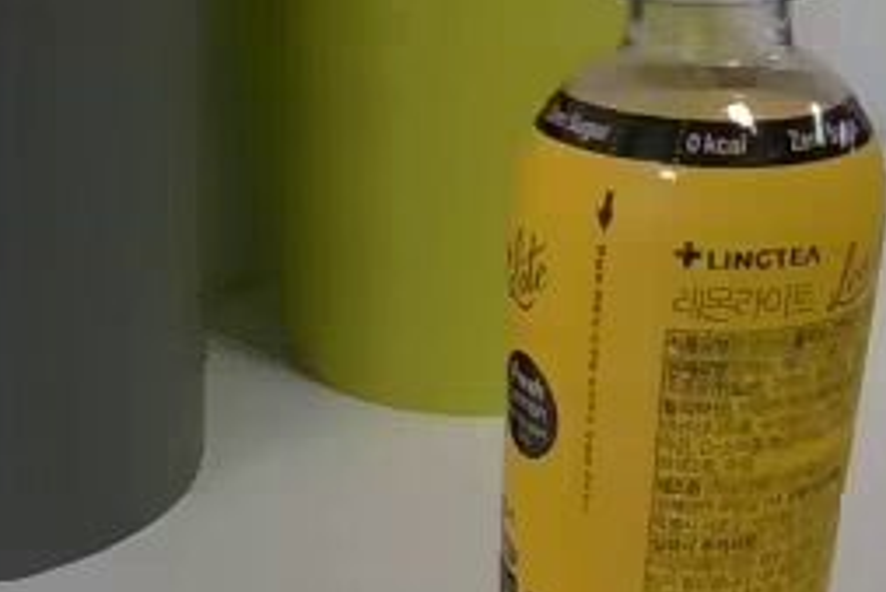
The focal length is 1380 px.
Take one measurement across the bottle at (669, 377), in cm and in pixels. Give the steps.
Real size ≈ 5.9 cm
Endpoints: (510, 354), (857, 404)
Apparent size = √((857 − 510)² + (404 − 354)²) = 351 px
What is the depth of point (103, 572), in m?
0.418
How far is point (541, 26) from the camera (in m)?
0.416
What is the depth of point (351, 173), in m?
0.464
